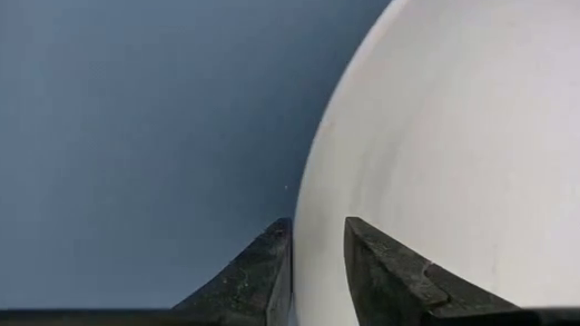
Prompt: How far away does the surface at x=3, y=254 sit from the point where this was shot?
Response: 9.8 centimetres

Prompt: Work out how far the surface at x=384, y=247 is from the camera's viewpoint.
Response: 8.3 centimetres

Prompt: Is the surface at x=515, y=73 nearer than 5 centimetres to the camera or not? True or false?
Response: False

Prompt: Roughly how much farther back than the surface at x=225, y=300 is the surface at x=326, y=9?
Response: 4.1 centimetres

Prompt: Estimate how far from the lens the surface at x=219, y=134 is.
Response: 10.2 centimetres

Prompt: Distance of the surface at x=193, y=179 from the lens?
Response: 10.4 centimetres

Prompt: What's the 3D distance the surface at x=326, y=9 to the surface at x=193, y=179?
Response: 6.0 centimetres

